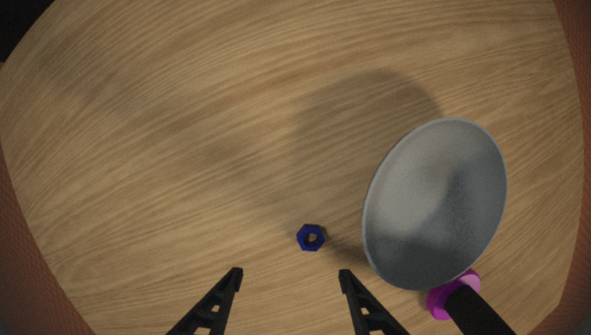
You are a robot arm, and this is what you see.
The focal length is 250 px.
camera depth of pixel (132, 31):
211 millimeters
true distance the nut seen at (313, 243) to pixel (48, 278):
1897 millimeters
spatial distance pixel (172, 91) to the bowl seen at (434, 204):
312 millimeters
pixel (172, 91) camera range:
227 millimeters
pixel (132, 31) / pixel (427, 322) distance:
564 millimeters
